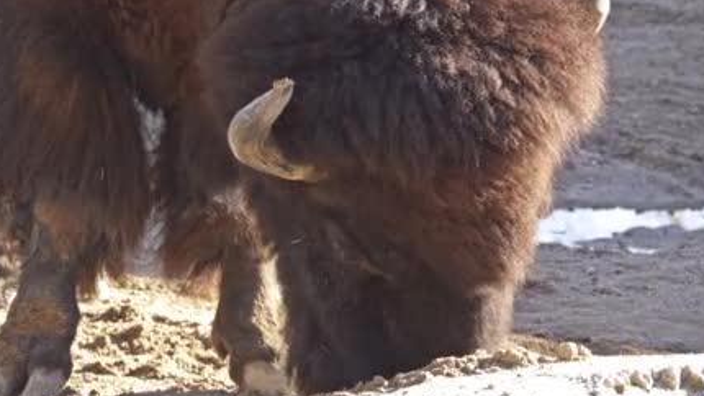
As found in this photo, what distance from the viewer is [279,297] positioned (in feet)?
40.4

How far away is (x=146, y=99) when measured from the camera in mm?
11895

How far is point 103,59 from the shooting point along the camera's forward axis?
11573 mm

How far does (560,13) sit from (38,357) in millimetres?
2468

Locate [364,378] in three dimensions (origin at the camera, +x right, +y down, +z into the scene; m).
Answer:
(0.03, 0.44, 9.84)

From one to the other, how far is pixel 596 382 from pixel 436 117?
38.9 inches

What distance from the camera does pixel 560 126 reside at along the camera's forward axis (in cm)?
942

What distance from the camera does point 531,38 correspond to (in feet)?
31.3

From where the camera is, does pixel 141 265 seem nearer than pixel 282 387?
No

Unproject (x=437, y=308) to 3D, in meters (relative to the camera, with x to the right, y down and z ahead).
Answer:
(0.20, 0.26, 9.47)

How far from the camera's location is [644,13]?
967 inches

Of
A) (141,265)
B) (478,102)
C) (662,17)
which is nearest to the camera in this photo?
(478,102)

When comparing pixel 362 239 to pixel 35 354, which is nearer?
pixel 362 239

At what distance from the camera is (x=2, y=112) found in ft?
38.5

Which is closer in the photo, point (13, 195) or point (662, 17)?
point (13, 195)

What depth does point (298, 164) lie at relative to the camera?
9609 millimetres

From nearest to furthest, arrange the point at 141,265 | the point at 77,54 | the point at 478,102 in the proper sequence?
the point at 478,102
the point at 77,54
the point at 141,265

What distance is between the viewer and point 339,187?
9687 millimetres

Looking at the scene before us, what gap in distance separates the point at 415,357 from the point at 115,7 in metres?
2.23

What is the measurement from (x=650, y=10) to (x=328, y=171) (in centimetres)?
1528

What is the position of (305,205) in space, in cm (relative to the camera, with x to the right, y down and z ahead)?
(-12, 2, 1002)

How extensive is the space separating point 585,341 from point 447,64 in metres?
3.96

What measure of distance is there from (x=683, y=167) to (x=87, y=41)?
746 centimetres
